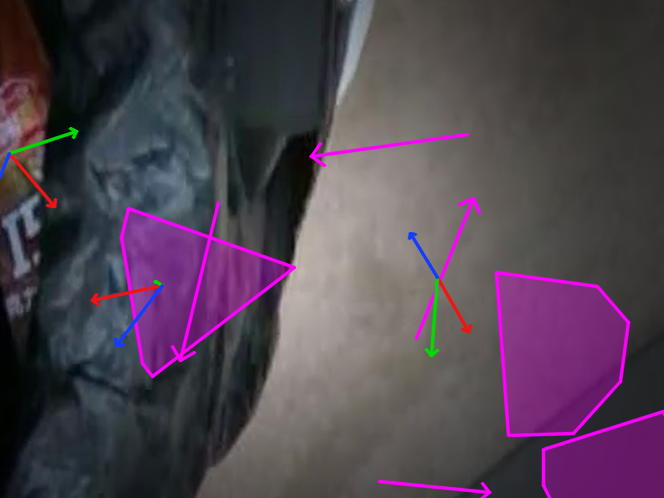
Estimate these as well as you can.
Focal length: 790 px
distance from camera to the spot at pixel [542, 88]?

roughly 51.0 centimetres

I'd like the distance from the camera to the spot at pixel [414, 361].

roughly 64.5 centimetres

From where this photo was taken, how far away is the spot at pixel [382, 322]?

roughly 62.9 centimetres

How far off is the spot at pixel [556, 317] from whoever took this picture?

roughly 60.8 centimetres

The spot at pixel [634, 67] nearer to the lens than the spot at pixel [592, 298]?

yes

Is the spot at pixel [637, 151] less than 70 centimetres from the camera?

yes

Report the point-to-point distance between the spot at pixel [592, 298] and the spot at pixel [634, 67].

roughly 14.8 centimetres

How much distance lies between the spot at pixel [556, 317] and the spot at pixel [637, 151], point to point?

roughly 12.2 centimetres

